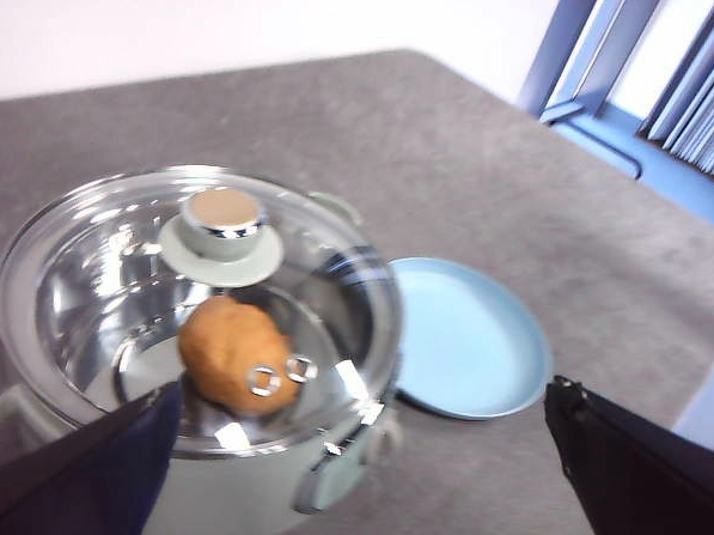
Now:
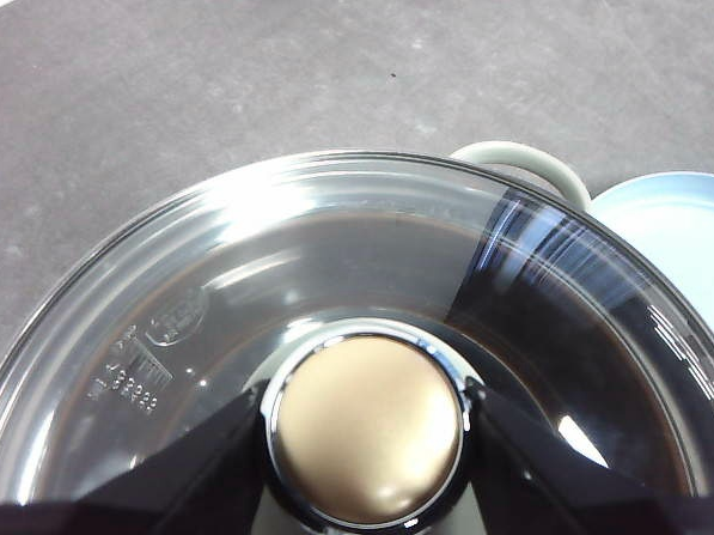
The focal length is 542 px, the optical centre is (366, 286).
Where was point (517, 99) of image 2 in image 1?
[357, 212]
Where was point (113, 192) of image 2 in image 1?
hidden
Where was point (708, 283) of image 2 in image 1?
[449, 318]
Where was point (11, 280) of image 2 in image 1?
out of view
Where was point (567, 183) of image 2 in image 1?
[352, 214]
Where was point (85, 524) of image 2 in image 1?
on the gripper
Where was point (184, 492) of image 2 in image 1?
on the gripper
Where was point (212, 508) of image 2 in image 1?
on the gripper
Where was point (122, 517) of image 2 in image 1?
on the gripper
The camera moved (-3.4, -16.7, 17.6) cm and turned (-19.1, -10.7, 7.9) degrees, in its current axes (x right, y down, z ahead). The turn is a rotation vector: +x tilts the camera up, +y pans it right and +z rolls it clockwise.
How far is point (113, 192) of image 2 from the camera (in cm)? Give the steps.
Same point in image 1: hidden, so can't triangulate
Estimated depth: about 37.6 cm
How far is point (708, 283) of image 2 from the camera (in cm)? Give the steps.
Same point in image 1: (449, 318)
Lens distortion: small
Without the rotation = (449, 318) rotated by (19.1, 10.7, -7.9) degrees = (554, 110)
Disparity in y = 110 - 283 = -173 px
Pixels from centre = 110 - 286 = -176 px
Depth = (focal length * move down - pixels from centre * move ahead) / disparity = (542 * (-16.7) - (-176) * 17.6) / (-173) = (-9051.4 - (-3097.6)) / (-173) = -5953.8 / (-173) = 34.4 cm
